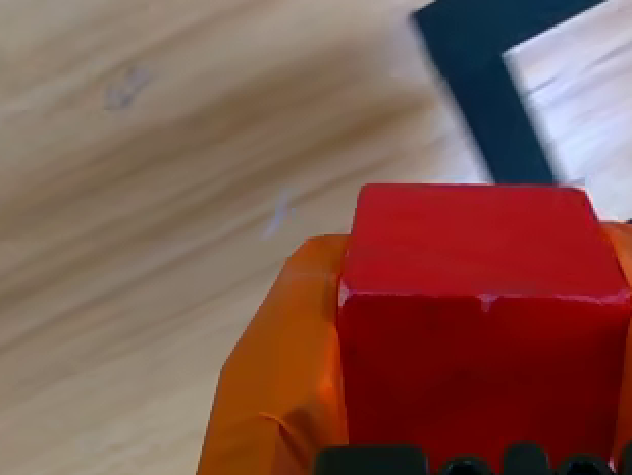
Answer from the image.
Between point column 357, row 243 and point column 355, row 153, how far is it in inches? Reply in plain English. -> Somewhere around 4.5 inches.
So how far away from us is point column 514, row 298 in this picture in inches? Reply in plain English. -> Approximately 4.1 inches.
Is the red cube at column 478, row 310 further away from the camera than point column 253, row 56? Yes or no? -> No
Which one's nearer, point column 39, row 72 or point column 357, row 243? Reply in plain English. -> Point column 357, row 243 is the nearer one.
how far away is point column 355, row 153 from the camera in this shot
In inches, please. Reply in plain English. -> Somewhere near 9.0 inches.
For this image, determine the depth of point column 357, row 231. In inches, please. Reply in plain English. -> The camera is 4.7 inches from point column 357, row 231.
